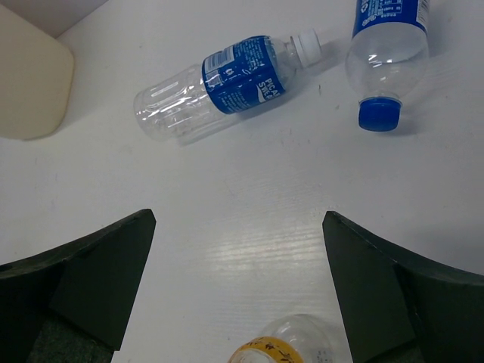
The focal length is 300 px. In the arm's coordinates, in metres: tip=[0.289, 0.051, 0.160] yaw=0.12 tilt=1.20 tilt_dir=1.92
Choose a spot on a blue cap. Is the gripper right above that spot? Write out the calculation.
Blue cap: at (379, 111)
Going straight down, the gripper lands at: (322, 237)
Error right in the picture: about 0.062 m
Error up in the picture: about 0.090 m
Picture right, in the arm's axes = (cos(yaw), sin(yaw)) = (cos(0.12), sin(0.12)) = (0.993, 0.120)
Picture up, in the arm's axes = (-sin(yaw), cos(yaw)) = (-0.120, 0.993)
Move = error right * picture right + error up * picture up = 0.062 * (0.993, 0.120) + 0.090 * (-0.120, 0.993) = (0.051, 0.097) m
New position = tip + move = (0.289, 0.051) + (0.051, 0.097) = (0.340, 0.148) m
Distance to move = sqrt(0.051^2 + 0.097^2) = 0.110 m
Lined up (within 0.02 m)? 0.110 >= 0.02, so no
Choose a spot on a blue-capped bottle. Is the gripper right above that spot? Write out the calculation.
Blue-capped bottle: at (387, 60)
Going straight down, the gripper lands at: (322, 237)
Error right in the picture: about 0.074 m
Error up in the picture: about 0.129 m
Picture right, in the arm's axes = (cos(yaw), sin(yaw)) = (cos(0.12), sin(0.12)) = (0.993, 0.120)
Picture up, in the arm's axes = (-sin(yaw), cos(yaw)) = (-0.120, 0.993)
Move = error right * picture right + error up * picture up = 0.074 * (0.993, 0.120) + 0.129 * (-0.120, 0.993) = (0.058, 0.137) m
New position = tip + move = (0.289, 0.051) + (0.058, 0.137) = (0.347, 0.188) m
Distance to move = sqrt(0.058^2 + 0.137^2) = 0.149 m
Lined up (within 0.02 m)? 0.149 >= 0.02, so no
